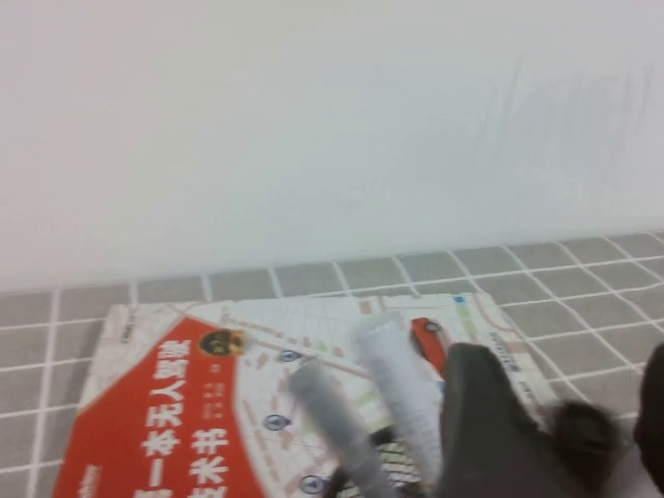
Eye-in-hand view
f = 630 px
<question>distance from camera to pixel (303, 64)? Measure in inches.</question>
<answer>~16.2 in.</answer>
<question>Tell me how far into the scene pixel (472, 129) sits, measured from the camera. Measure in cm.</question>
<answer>~46.7 cm.</answer>
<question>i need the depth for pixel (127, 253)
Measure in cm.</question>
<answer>~45.5 cm.</answer>
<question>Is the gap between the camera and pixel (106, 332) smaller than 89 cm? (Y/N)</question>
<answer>Y.</answer>
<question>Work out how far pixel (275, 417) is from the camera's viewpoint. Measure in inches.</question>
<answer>~12.9 in.</answer>
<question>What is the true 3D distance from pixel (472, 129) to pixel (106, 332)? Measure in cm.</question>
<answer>~29.2 cm.</answer>
